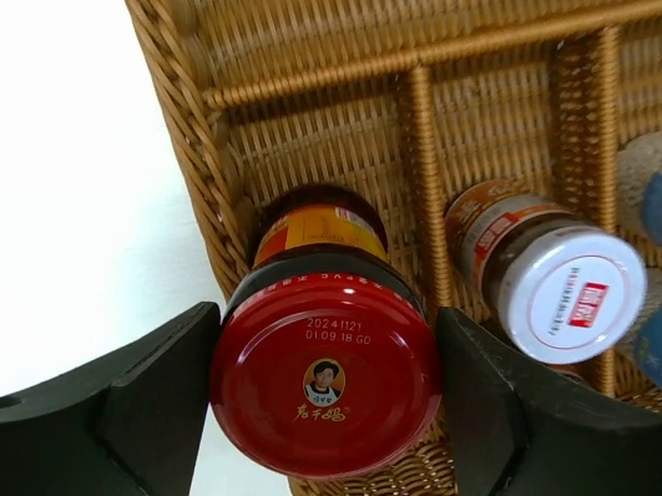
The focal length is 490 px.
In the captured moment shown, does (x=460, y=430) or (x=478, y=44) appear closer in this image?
(x=460, y=430)

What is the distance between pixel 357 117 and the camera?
0.856 feet

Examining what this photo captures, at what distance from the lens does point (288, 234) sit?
0.174 m

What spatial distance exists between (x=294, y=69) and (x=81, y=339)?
0.204 meters

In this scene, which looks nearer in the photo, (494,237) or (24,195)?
(494,237)

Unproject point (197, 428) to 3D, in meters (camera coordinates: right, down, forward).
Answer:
(-0.035, 0.047, 0.128)

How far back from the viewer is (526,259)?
0.196 m

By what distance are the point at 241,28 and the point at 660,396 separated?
0.359 m

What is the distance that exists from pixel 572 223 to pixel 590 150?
62 mm

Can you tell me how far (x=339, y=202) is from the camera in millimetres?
208

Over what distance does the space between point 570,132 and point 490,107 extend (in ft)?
0.142

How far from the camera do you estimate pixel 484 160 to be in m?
0.275

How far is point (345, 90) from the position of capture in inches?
10.03

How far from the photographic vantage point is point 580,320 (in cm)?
20.3

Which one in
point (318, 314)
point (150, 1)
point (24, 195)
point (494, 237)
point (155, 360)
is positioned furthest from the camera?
point (24, 195)

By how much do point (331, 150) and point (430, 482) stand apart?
220 mm

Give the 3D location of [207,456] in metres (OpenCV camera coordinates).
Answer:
(-0.086, 0.146, 0.339)

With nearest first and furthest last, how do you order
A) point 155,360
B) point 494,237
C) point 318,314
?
point 155,360 → point 318,314 → point 494,237

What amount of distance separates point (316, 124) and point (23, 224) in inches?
6.67

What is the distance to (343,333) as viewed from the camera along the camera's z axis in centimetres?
12.5

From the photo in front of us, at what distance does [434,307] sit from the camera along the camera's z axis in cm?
25.5

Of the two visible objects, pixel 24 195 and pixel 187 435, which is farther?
pixel 24 195

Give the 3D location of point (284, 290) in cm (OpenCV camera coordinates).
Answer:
(-1.2, 1.1, 12.6)
